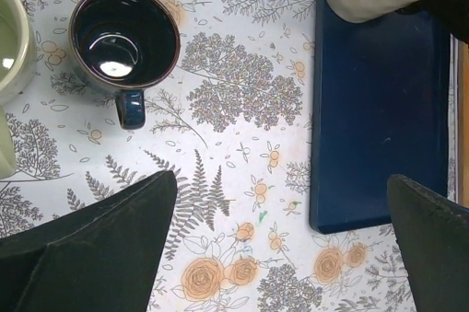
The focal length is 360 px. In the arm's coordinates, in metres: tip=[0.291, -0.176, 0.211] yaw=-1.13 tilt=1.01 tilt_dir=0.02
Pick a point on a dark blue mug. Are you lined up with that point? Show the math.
Dark blue mug: at (123, 38)
Where the gripper would land if lowered vertically: (161, 159)
Gap right in the picture ≈ -0.034 m
Gap up in the picture ≈ 0.098 m
Picture right, in the arm's axes = (cos(yaw), sin(yaw)) = (cos(-1.13), sin(-1.13)) = (0.427, -0.904)
Picture up, in the arm's axes = (-sin(yaw), cos(yaw)) = (0.904, 0.427)
Move = gap right * picture right + gap up * picture up = -0.034 * (0.427, -0.904) + 0.098 * (0.904, 0.427) = (0.074, 0.073) m
New position = tip + move = (0.291, -0.176) + (0.074, 0.073) = (0.365, -0.103) m
Length of the move = sqrt(0.074^2 + 0.073^2) = 0.104 m
Lined up (within 0.02 m)? 0.104 >= 0.02, so no
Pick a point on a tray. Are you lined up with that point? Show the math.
Tray: at (365, 134)
Where the gripper would land if lowered vertically: (161, 159)
Gap right in the picture ≈ 0.232 m
Gap up in the picture ≈ 0.023 m
Picture right, in the arm's axes = (cos(yaw), sin(yaw)) = (cos(-1.13), sin(-1.13)) = (0.427, -0.904)
Picture up, in the arm's axes = (-sin(yaw), cos(yaw)) = (0.904, 0.427)
Move = gap right * picture right + gap up * picture up = 0.232 * (0.427, -0.904) + 0.023 * (0.904, 0.427) = (0.120, -0.200) m
New position = tip + move = (0.291, -0.176) + (0.120, -0.200) = (0.411, -0.376) m
Length of the move = sqrt(0.120^2 + (-0.200)^2) = 0.233 m
Lined up (within 0.02 m)? 0.233 >= 0.02, so no
